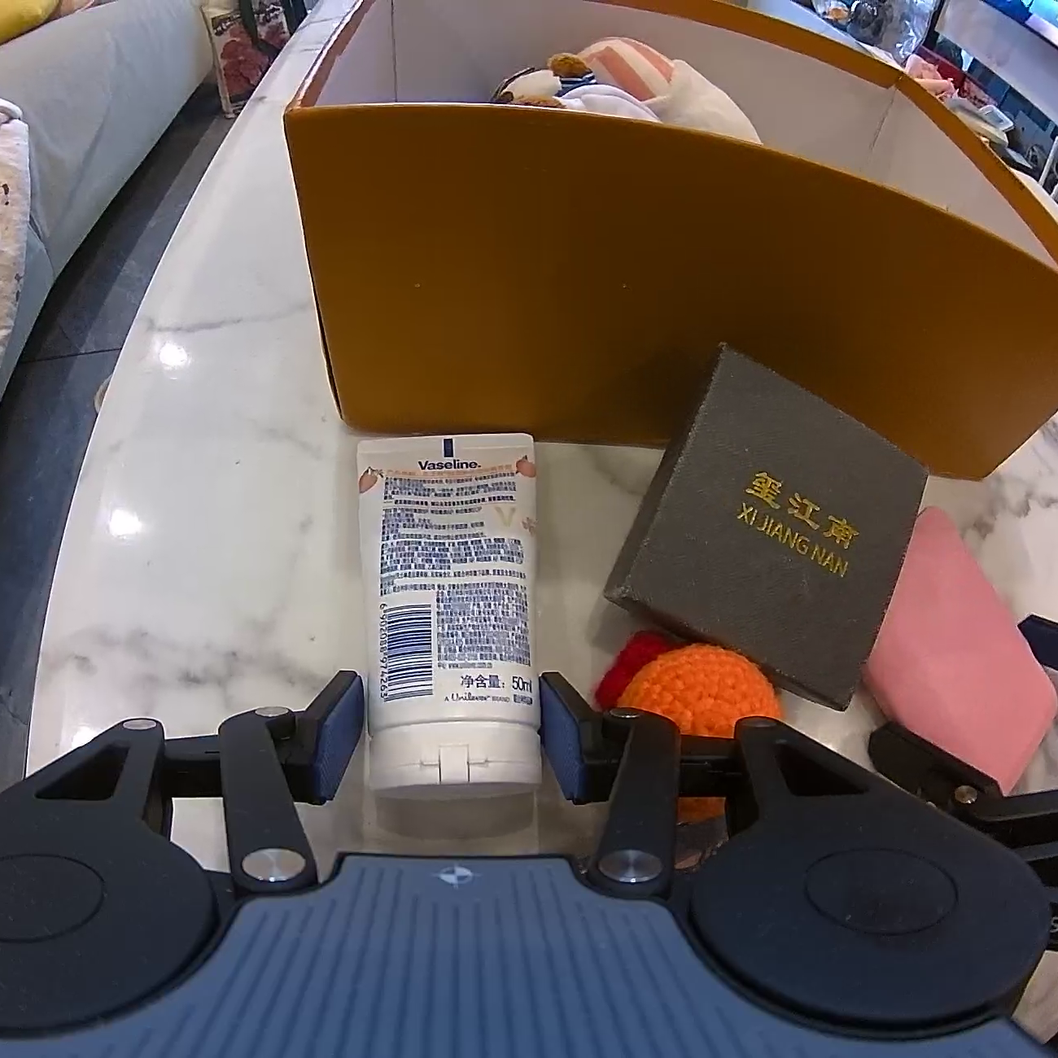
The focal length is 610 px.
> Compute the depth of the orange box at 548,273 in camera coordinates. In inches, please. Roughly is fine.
5
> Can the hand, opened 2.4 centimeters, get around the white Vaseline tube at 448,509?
No.
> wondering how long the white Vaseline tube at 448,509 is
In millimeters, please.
85
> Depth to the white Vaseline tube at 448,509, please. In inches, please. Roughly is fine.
6
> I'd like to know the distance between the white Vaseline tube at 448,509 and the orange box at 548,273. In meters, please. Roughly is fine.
0.06
